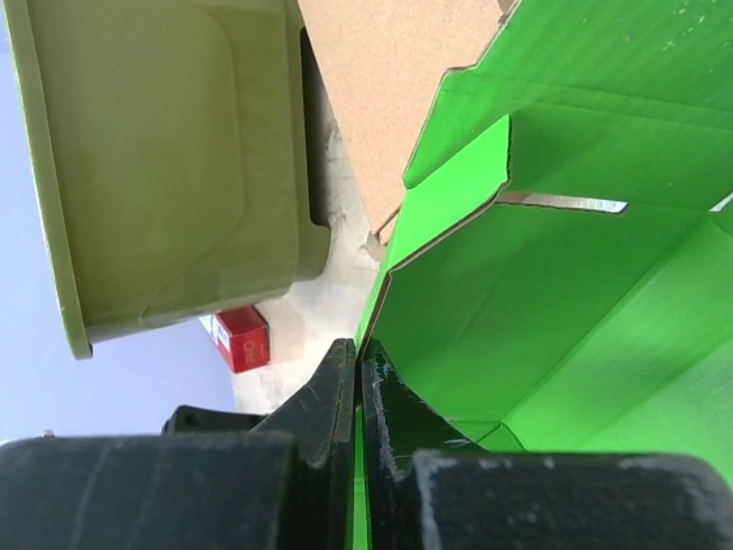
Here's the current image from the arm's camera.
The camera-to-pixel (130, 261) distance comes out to 283 millimetres.
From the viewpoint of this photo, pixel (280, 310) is 482 millimetres away.
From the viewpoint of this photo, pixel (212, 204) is 301 millimetres away.
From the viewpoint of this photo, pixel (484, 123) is 101 millimetres away.
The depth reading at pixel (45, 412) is 664 millimetres.
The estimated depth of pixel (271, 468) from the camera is 34 millimetres.
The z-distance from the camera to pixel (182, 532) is 30 millimetres.
